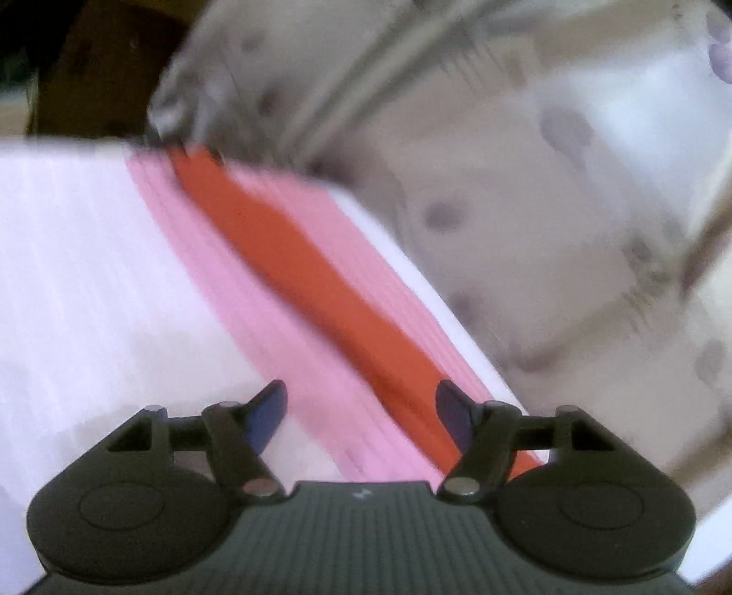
Input: For this image, determine the depth of the surface at column 425, row 364. Use centimetres.
Output: 30.5
Input: Who's farther from the camera here, the surface at column 355, row 407 or the surface at column 411, row 165?
Output: surface at column 411, row 165
Input: Say the depth of the surface at column 256, row 465. Use centimetres.
Output: 6.6
Input: Say how far the surface at column 597, row 387 is from the surface at column 355, row 407. Use centimetres.
Output: 45.1
Input: If I drew a straight line from the surface at column 313, row 95 to the surface at column 633, row 432, how long would it be? Use centimetres.
Output: 76.8
Input: Give an estimate of the distance between the surface at column 425, row 364 and the surface at column 256, row 465. Use centimetres.
Output: 25.2
Input: What's the distance to the surface at column 633, row 432 from the camera position? Use centimetres.
Output: 43.8
